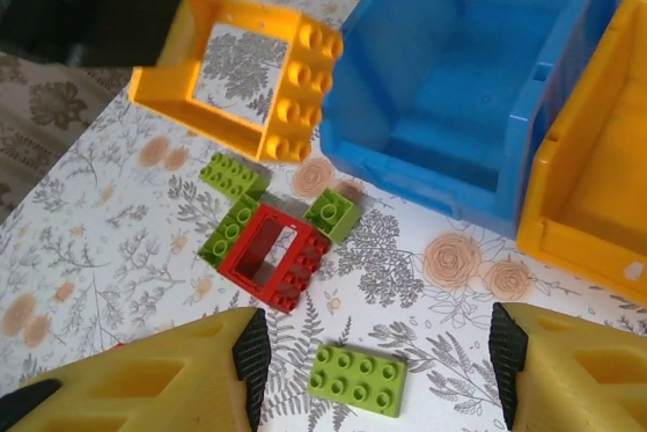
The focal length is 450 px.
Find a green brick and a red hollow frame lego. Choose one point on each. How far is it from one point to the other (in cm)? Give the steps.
Green brick: pixel (225, 174), depth ~ 41.8 cm
Red hollow frame lego: pixel (309, 246), depth ~ 34.1 cm
Gap across the image ~ 10.3 cm
Depth gap = 41.8 - 34.1 = 7.7 cm
Total distance = sqrt(gap across the image**2 + depth gap**2) = sqrt(10.3**2 + 7.7**2) = 12.9 cm
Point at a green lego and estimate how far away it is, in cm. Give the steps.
Pixel: (361, 380)
Edges: (352, 404), (364, 355)
Size in pixels = sqrt((364 - 352)**2 + (404 - 355)**2) = 50 px
True size ~ 3.0 cm
Distance = focal length * true size / size in pixels = 450 * 3.0 / 50 = 27.0 cm
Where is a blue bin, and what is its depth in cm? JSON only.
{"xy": [471, 38], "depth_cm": 42.2}
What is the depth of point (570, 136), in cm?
26.1
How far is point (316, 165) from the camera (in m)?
0.412
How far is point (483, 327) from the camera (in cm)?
29.2
